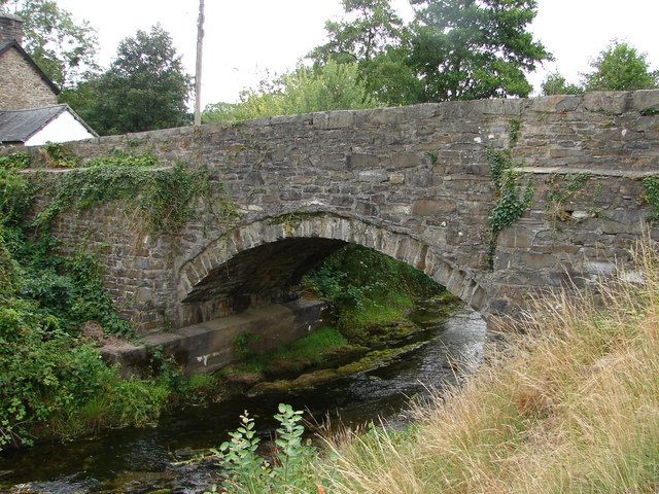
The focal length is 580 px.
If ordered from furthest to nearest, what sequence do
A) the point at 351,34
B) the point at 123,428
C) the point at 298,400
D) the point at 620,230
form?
the point at 351,34, the point at 298,400, the point at 123,428, the point at 620,230

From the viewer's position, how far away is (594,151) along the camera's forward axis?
19.6 ft

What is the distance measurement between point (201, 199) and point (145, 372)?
2.86m

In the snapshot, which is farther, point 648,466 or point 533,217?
point 533,217

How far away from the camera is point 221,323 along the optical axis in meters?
10.7

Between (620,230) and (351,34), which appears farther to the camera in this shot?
(351,34)

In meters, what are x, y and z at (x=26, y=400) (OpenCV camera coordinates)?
(-3.84, 1.95, 7.36)

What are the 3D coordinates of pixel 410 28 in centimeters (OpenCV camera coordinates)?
(336, -910, 2419)

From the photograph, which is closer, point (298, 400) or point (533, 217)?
point (533, 217)

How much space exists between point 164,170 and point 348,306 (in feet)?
20.3

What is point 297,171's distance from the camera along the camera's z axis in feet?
27.1

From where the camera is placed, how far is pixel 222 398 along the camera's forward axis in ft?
32.0

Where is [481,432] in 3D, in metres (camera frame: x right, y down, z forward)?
(0.95, 1.17, 3.65)

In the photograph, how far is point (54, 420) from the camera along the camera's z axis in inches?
297

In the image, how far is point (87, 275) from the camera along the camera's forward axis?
10117 millimetres

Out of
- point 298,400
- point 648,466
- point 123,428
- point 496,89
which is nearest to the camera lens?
point 648,466

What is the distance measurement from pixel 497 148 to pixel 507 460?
14.2 feet

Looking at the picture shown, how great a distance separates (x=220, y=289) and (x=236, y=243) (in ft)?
6.00

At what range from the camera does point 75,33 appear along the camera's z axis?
118ft

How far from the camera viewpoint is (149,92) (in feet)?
82.2

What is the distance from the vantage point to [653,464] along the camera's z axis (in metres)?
2.44

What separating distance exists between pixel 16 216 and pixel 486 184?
29.4 ft

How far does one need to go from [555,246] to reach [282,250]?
5316 millimetres
